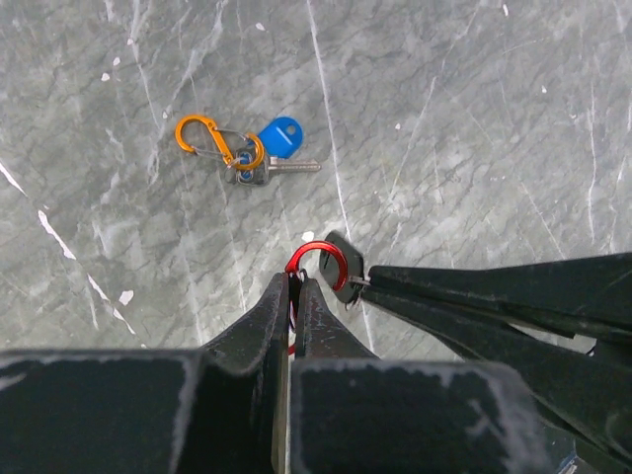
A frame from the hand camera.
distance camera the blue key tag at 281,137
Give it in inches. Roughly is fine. approx. 9 in
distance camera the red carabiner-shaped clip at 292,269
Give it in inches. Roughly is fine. approx. 6 in
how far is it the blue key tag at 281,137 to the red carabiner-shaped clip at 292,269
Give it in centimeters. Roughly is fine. approx. 12 cm
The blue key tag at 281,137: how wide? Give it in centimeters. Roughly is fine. approx. 3 cm
